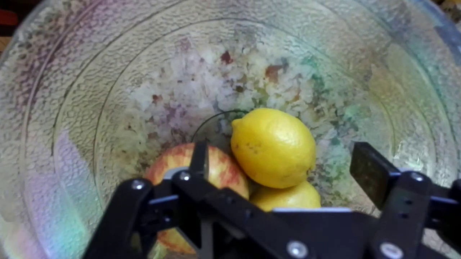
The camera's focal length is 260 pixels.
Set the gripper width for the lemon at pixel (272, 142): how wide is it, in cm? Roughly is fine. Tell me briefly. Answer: A gripper closing on the lemon at pixel (272, 142) needs an opening of about 6cm.
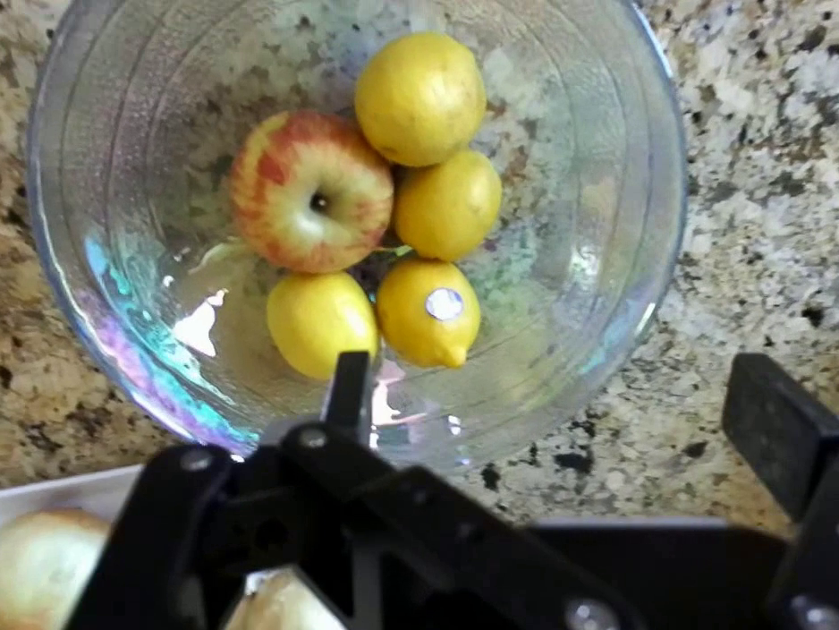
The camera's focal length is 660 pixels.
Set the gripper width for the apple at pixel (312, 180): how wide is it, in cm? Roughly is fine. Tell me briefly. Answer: A gripper closing on the apple at pixel (312, 180) needs an opening of about 8cm.
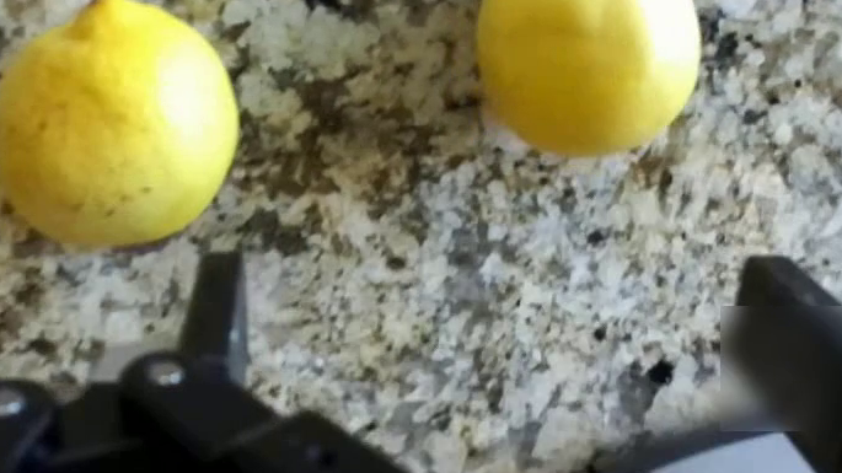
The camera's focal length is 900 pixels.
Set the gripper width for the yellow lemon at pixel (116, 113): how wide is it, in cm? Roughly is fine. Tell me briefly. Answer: A gripper closing on the yellow lemon at pixel (116, 113) needs an opening of about 7cm.
